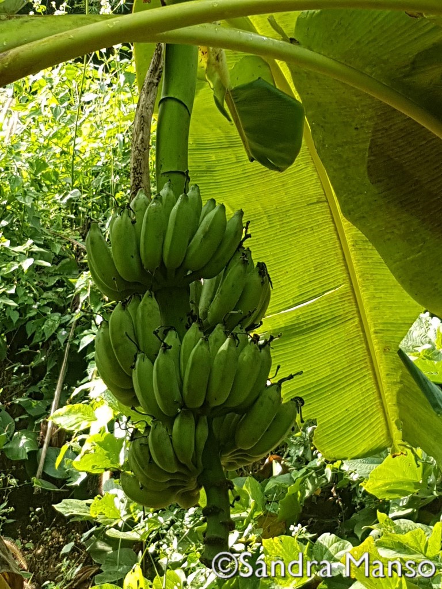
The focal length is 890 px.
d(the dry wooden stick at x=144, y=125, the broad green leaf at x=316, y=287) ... 0.71 m
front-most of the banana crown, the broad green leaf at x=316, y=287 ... the banana crown
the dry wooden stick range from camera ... 1.29 m
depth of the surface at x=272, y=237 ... 1.88 m
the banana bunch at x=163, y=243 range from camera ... 1.29 m
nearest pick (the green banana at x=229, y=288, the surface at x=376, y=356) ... the green banana at x=229, y=288
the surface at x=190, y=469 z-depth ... 1.23 m
